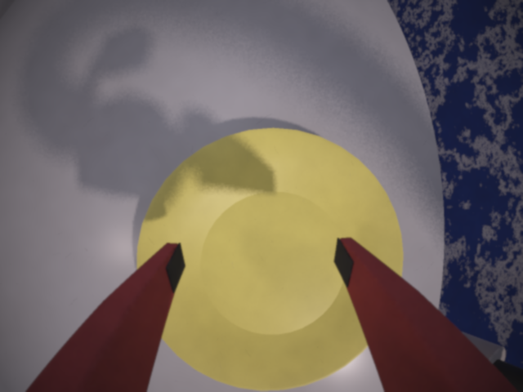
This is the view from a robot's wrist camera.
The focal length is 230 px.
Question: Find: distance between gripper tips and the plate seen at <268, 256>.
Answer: roughly 58 mm

